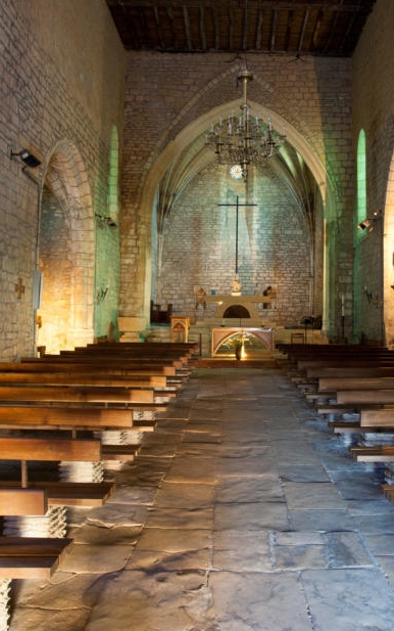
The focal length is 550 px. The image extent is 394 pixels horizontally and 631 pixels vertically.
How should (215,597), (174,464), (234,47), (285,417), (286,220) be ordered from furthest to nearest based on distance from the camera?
1. (286,220)
2. (234,47)
3. (285,417)
4. (174,464)
5. (215,597)

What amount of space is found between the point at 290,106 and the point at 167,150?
10.2ft

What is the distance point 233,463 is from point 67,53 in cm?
758

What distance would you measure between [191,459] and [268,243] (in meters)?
17.1

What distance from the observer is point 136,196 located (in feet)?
43.2

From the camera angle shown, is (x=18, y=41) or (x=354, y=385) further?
(x=18, y=41)

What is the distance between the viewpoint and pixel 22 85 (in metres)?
7.20

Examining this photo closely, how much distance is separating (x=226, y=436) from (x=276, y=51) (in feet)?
35.8

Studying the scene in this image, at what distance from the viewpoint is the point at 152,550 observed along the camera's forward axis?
2.59 metres

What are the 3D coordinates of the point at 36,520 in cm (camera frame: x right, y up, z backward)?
(-72, -92, -258)

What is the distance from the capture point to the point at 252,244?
2065cm

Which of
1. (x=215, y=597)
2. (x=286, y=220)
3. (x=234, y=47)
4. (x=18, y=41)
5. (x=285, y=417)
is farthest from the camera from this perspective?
(x=286, y=220)

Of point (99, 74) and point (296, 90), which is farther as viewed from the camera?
point (296, 90)

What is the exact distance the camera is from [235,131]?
1276 cm

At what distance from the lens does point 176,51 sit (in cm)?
1319

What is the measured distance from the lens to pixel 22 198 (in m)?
7.36

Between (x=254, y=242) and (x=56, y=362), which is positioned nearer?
(x=56, y=362)

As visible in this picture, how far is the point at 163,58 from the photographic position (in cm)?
1331

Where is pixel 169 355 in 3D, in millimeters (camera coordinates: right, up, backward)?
(-365, -556, -7808)

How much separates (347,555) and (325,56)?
13.0m

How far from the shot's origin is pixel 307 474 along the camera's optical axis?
3800 mm

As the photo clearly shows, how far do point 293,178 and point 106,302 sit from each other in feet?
34.6

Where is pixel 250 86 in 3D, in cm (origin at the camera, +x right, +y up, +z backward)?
(130, 550, -1309)
